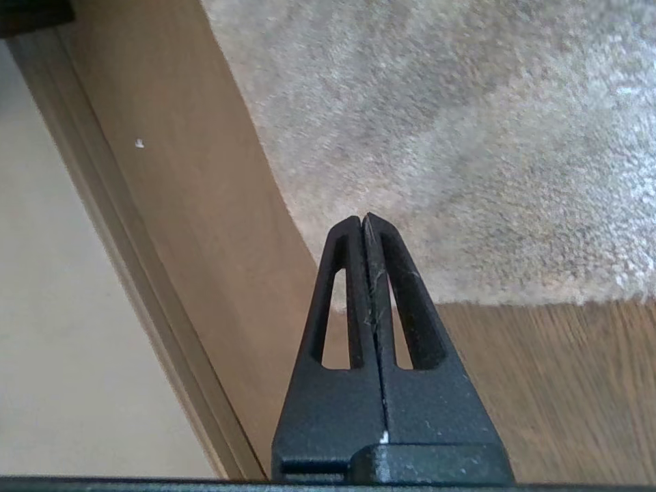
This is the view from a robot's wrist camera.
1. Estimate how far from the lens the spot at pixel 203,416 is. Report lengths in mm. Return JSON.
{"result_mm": 721}
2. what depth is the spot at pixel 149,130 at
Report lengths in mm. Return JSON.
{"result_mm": 588}
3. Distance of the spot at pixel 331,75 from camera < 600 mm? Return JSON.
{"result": true}
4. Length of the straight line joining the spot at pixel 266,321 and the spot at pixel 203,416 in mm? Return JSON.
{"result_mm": 280}
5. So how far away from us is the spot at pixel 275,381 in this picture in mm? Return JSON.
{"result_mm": 597}
